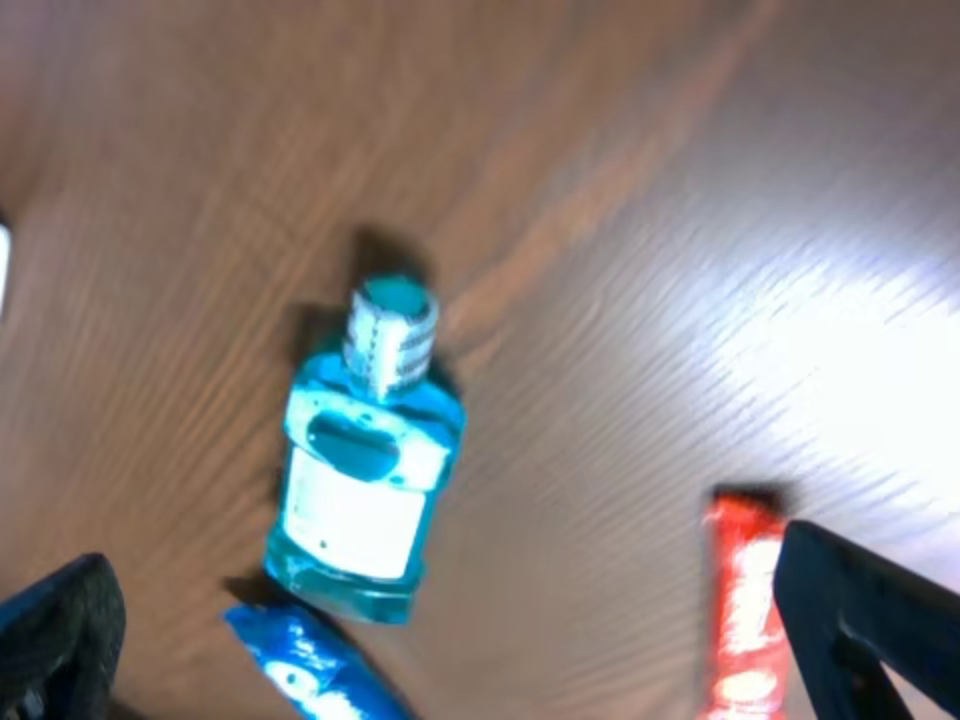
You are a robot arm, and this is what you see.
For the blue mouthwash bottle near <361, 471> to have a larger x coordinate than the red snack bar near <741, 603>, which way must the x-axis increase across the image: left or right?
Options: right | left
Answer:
left
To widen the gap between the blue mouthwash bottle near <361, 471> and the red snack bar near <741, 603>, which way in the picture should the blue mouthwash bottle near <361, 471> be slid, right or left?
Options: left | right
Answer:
left
